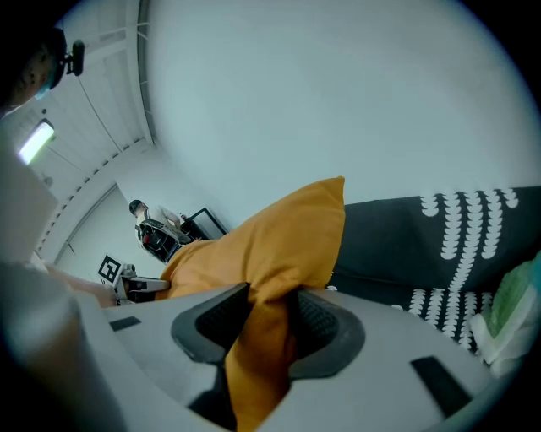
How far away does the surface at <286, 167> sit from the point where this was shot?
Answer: 509 mm.
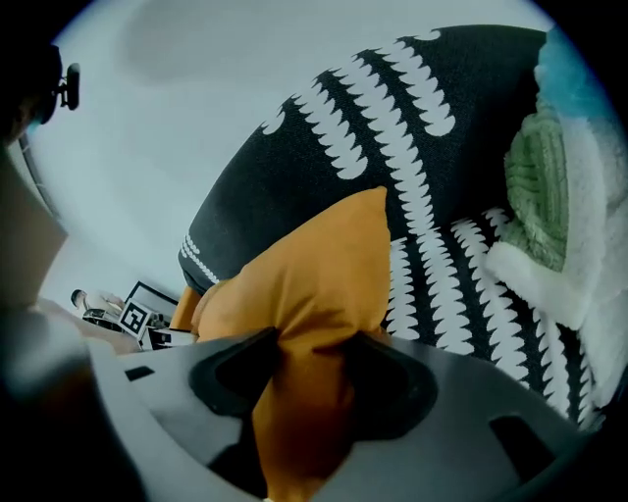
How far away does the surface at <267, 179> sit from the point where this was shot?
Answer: 227 mm.
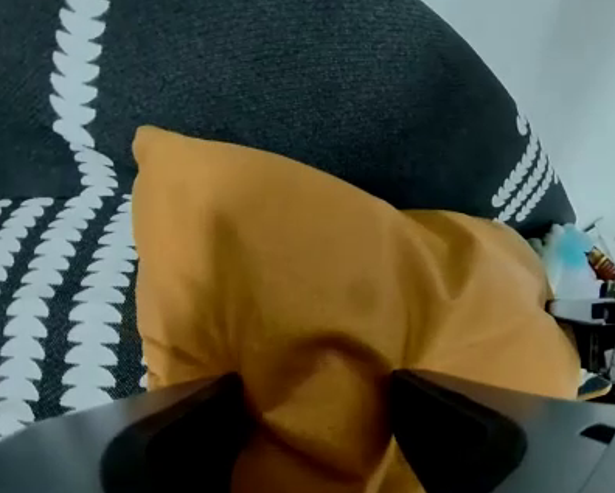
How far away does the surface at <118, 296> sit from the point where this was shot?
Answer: 166 mm.
